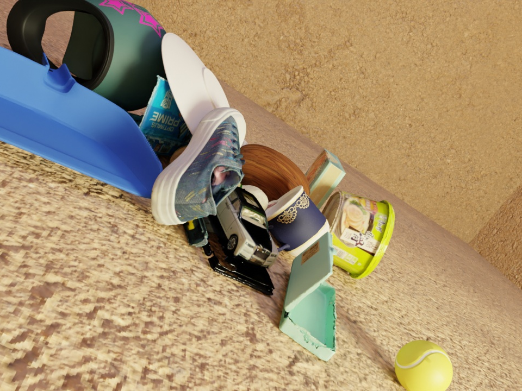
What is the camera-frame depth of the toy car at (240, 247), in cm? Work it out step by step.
Edges: (236, 188), (272, 295)
Real size across the view ≈ 14.6 cm
Size in the image = sqrt((272 - 236)^2 + (295 - 188)^2) = 113 px
Focal length ≈ 500 px
Distance = focal length * real size / size in the image = 500 * 14.6 / 113 = 64.6 cm
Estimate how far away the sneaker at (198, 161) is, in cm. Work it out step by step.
Edges: (243, 117), (159, 223)
Real size across the view ≈ 17.2 cm
Size in the image = sqrt((243 - 159)^2 + (223 - 117)^2) = 135 px
Distance = focal length * real size / size in the image = 500 * 17.2 / 135 = 63.7 cm
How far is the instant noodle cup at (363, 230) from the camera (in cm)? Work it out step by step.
Edges: (358, 196), (358, 279)
Real size across the view ≈ 14.4 cm
Size in the image = 279 - 196 = 83 px
Distance = focal length * real size / size in the image = 500 * 14.4 / 83 = 86.7 cm
